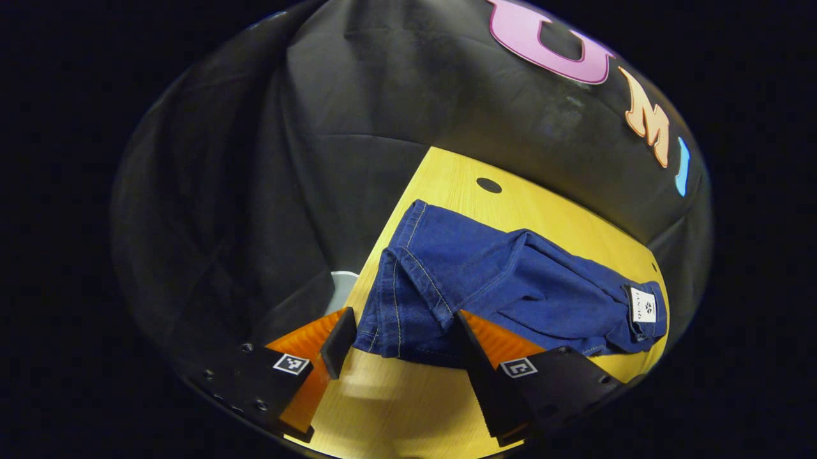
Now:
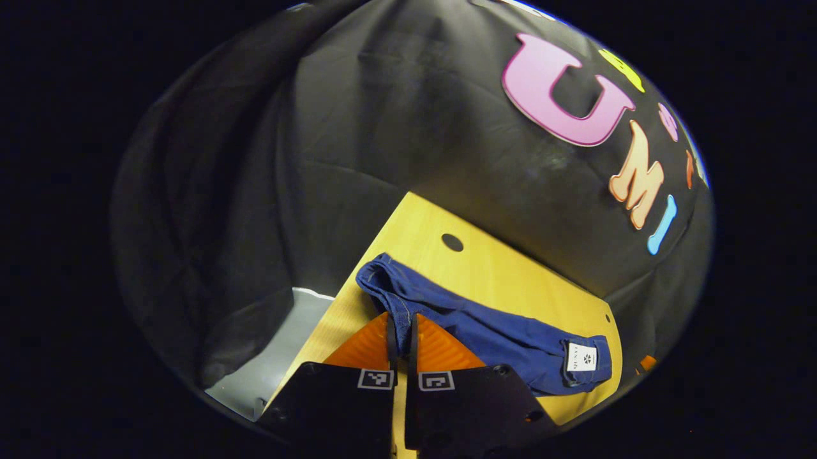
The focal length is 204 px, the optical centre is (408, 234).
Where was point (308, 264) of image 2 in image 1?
[343, 245]
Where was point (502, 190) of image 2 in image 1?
[525, 131]
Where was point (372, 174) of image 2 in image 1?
[390, 135]
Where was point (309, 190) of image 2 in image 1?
[330, 165]
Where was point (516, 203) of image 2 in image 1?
[542, 143]
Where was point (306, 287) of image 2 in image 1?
[344, 270]
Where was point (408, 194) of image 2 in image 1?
[432, 148]
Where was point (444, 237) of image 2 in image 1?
[479, 181]
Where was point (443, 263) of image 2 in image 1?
[485, 204]
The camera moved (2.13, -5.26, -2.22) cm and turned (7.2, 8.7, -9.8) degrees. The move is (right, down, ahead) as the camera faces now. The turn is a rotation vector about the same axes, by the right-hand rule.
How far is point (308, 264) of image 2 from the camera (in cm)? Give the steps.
Match in image 1: (343, 245)
Lens distortion: too large to triangulate
Depth ≈ 70.3 cm
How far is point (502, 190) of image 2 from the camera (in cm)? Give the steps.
Match in image 1: (525, 131)
Lens distortion: too large to triangulate
Depth ≈ 43.1 cm
